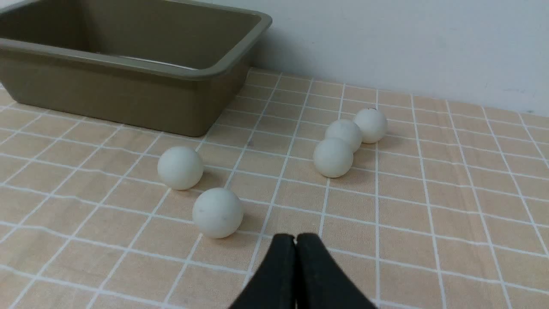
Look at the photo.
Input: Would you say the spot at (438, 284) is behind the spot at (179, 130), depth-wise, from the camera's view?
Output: nope
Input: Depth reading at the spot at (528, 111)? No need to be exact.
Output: approximately 55 cm
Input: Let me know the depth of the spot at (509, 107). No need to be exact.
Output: approximately 55 cm
